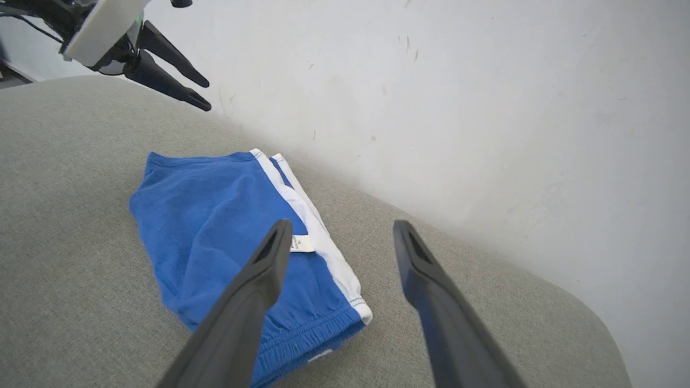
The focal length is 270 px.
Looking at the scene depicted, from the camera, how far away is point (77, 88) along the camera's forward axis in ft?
1.508

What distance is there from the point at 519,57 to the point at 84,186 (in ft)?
1.785

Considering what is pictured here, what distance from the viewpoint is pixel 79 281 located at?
21.4 centimetres

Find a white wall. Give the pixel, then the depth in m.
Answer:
(432, 107), 0.416 m

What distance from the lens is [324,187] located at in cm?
40.3

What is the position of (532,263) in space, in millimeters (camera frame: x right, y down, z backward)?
(342, 127, -471)

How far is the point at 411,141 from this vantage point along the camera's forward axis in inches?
18.25

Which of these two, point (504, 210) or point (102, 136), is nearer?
point (102, 136)

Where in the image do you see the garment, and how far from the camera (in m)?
(215,226), 0.253 m

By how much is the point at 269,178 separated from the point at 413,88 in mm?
262

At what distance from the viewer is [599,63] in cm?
29.7

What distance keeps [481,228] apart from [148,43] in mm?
556

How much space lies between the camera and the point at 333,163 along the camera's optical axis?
22.52 inches

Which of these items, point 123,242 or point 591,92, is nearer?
point 123,242

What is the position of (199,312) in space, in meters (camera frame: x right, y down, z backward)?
(-0.099, 0.083, -0.180)

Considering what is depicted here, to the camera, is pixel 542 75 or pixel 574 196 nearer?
pixel 542 75

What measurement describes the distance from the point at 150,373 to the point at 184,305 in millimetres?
57

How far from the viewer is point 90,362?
179mm

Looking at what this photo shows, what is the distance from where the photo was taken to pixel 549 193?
1.311ft
